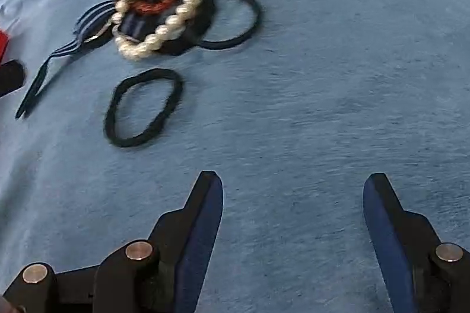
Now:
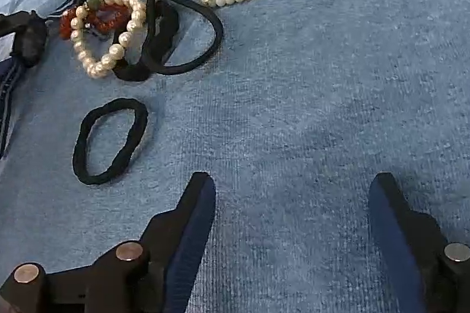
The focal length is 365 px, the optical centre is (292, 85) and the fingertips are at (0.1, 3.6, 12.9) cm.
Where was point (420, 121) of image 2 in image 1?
[434, 94]
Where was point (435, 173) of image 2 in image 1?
[448, 137]
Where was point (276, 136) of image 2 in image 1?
[308, 102]
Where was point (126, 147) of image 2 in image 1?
[162, 113]
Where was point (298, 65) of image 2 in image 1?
[327, 44]
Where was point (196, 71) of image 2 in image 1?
[234, 46]
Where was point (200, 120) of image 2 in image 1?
[238, 88]
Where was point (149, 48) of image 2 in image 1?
[191, 26]
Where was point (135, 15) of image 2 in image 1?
out of view
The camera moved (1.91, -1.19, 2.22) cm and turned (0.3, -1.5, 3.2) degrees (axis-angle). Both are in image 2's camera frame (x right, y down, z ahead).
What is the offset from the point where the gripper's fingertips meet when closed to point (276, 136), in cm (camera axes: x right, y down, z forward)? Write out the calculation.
Same point in image 1: (308, 102)
Lens distortion: small
With the camera's turn undone = (308, 102) rotated by (-0.3, 1.5, -3.2) degrees = (319, 103)
Parallax in x = 319 - 276 = 43 px
Pixels from centre = 319 - 292 = 27 px
Depth = (focal length × move right - pixels from centre × move ahead) / parallax = (365 × 1.91 - 27 × 2.22) / 43 = (697.15 - 59.94) / 43 = 637.21 / 43 = 14.8 cm
Right of the camera = (x - centre x) × depth / focal length = (276 - 292) × 14.8 / 365 = -0.6 cm
Down from the camera = (y - centre y) × depth / focal length = (136 - 85) × 14.8 / 365 = 2.1 cm
Offset = (right, down, depth) - fingertips = (-0.6, 2.1, 14.8) - (0.1, 3.6, 12.9) = (-0.7, -1.5, 1.9) cm
Would the fingertips close on that exact spot? no
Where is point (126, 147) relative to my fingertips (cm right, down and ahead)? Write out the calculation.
Same point in image 1: (162, 113)
Lens distortion: too large to triangulate
Depth by eye ≈ 17.0 cm
Right of the camera ≈ -8.4 cm
Down from the camera ≈ 3.2 cm
Offset = (right, down, depth) - fingertips = (-8.4, 3.2, 17.0) - (0.1, 3.6, 12.9) = (-8.5, -0.4, 4.1) cm
Would the fingertips close on that exact spot? no
